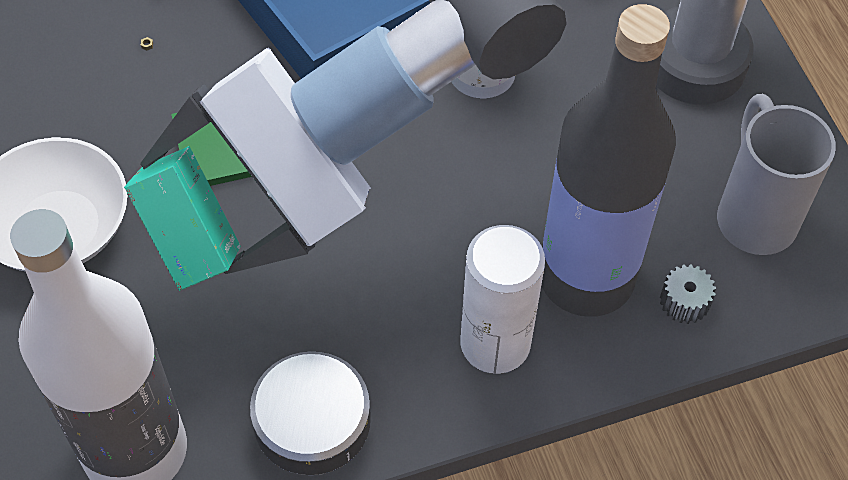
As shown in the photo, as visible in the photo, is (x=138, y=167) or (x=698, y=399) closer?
(x=138, y=167)

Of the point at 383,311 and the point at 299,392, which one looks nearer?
the point at 299,392

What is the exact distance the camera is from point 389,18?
44.77 inches

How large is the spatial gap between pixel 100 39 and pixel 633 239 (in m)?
0.511

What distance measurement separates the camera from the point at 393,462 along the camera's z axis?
0.992 meters

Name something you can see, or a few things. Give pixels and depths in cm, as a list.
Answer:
- bottle [610, 175]: 89.1 cm
- bowl [64, 190]: 110.3 cm

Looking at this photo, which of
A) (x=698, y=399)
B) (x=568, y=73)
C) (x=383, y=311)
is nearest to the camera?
(x=383, y=311)

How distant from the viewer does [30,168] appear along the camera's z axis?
1095 millimetres

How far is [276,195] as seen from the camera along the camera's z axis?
3.050ft

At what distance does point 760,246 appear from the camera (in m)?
1.073

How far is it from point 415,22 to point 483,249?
0.518ft

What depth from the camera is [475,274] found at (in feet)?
3.021

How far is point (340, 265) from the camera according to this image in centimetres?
107.5

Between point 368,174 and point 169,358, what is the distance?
221 millimetres

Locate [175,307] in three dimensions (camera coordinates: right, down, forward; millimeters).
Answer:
(-190, 52, 1054)

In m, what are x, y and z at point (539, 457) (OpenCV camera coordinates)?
(0.156, 0.294, 1.859)

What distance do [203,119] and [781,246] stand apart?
462 millimetres

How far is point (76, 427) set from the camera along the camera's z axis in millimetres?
872
